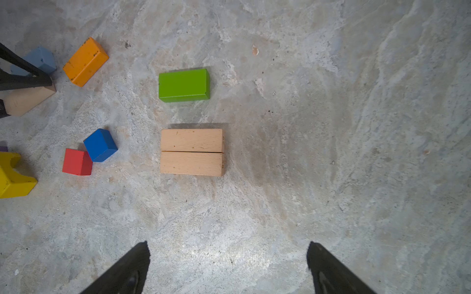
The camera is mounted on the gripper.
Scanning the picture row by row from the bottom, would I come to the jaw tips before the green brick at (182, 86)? yes
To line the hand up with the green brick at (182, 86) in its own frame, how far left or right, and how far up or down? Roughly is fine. 0.05 metres to the left; 0.07 metres up
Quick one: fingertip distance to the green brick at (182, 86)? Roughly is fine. ~0.17 metres
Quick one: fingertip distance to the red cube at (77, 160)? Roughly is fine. ~0.24 metres
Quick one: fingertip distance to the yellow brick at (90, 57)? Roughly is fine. ~0.28 metres
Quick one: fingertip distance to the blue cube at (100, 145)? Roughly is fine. ~0.21 metres
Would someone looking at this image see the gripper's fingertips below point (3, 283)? no
